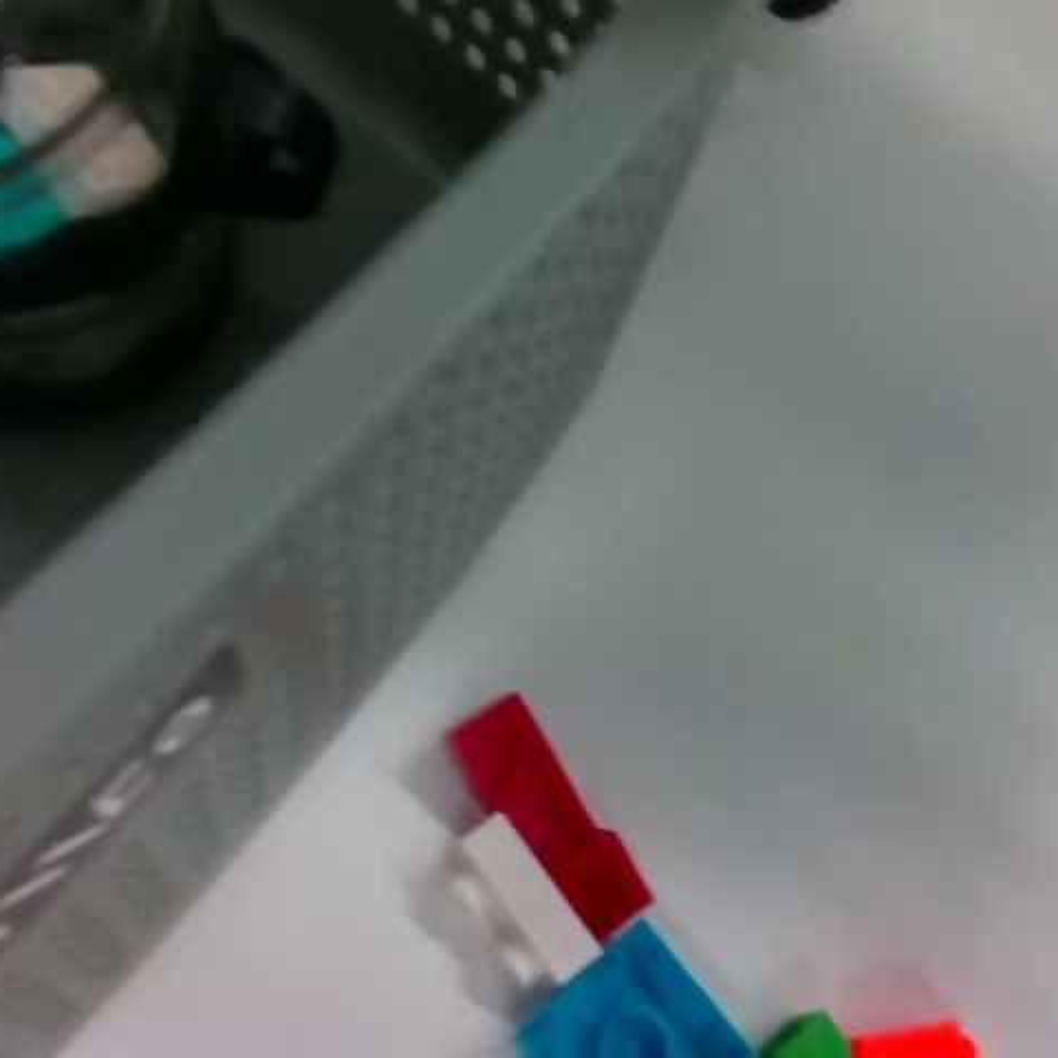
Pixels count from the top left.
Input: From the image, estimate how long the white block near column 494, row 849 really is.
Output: 3.2cm
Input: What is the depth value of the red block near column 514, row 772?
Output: 25.9cm
